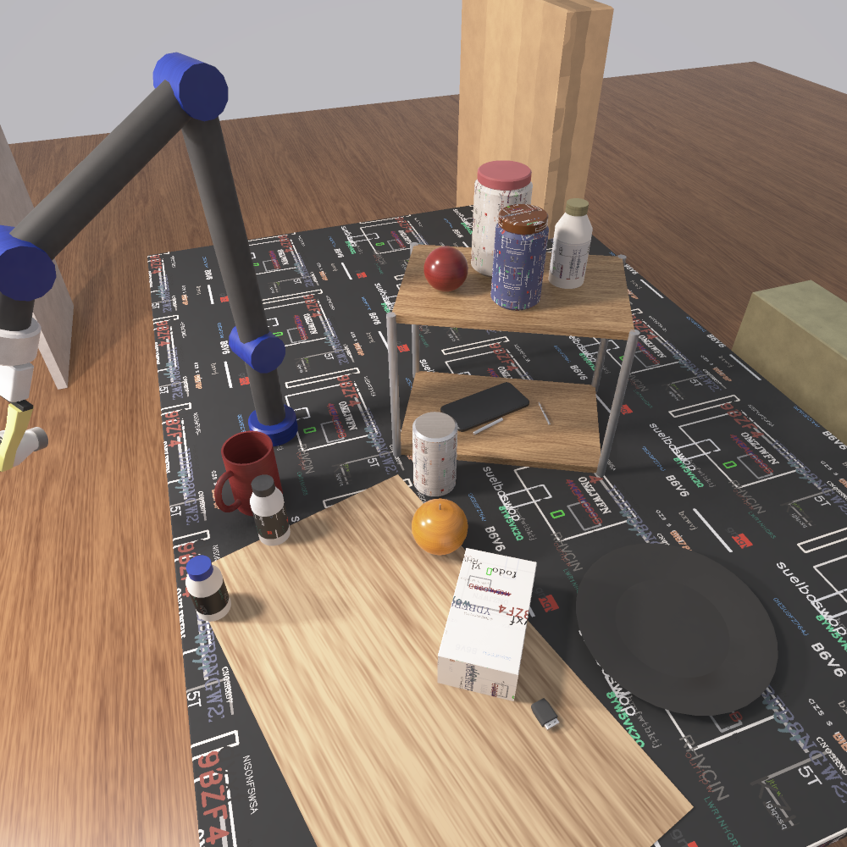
### Give me the depth of the phone at 485,406. Report lengths in m.
1.157

### Is the ball at 445,268 or the box at 487,624 the nearer one?
box

### Does the gap between the lens and the spot at pixel 663,416 exceed 0.6 m?
Yes

### Estimate depth: the bottle at 207,589. Report lengths in m.
0.826

### Tell me the depth offset from the spot at pixel 432,467 to the spot at pixel 64,381. Report lengths in m.
1.301

### Looking at this photo, is the spot at pixel 145,378 or the spot at pixel 756,744 farther from where the picture was taken?
spot at pixel 145,378

